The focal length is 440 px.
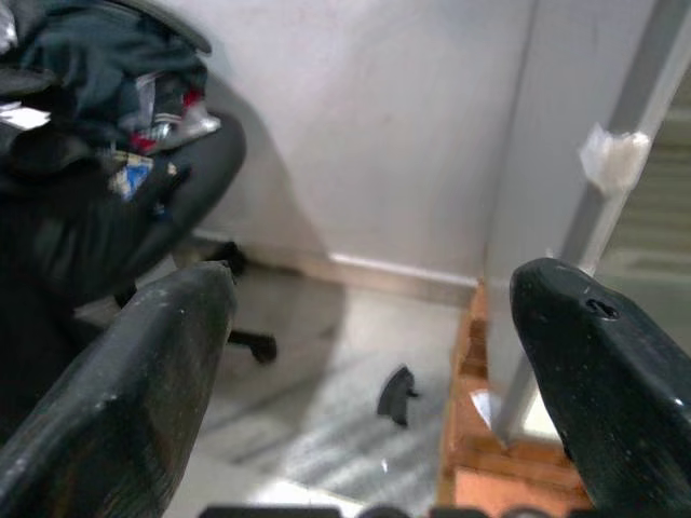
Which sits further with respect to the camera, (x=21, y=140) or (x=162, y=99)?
(x=162, y=99)

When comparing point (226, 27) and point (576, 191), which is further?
point (226, 27)

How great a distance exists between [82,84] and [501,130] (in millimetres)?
666

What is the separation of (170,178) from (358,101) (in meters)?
0.378

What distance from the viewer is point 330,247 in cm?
105.9

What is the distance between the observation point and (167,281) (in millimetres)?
82

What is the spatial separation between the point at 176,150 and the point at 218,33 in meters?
0.267

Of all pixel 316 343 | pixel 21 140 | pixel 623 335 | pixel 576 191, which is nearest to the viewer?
pixel 623 335

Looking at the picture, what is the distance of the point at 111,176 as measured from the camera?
56.5 centimetres

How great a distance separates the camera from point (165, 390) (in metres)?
0.066

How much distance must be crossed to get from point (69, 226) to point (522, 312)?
0.558 m

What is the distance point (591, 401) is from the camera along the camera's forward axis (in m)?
0.072

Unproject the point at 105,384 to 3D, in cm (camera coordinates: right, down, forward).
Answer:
(-3.2, 1.6, 5.8)

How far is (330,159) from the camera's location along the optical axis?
90.4cm

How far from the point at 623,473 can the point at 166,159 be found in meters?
0.699

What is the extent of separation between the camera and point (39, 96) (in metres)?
0.542

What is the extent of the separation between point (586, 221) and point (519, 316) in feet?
0.964

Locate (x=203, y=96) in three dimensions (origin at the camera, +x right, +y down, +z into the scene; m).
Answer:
(-0.259, -0.294, 0.771)

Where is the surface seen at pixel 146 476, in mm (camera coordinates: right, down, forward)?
(-30, 32, 64)

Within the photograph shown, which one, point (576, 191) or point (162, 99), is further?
point (162, 99)

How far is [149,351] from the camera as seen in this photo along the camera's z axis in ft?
0.208

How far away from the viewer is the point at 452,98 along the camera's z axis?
76.4 centimetres

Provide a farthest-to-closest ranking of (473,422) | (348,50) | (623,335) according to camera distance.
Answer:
(348,50) > (473,422) > (623,335)
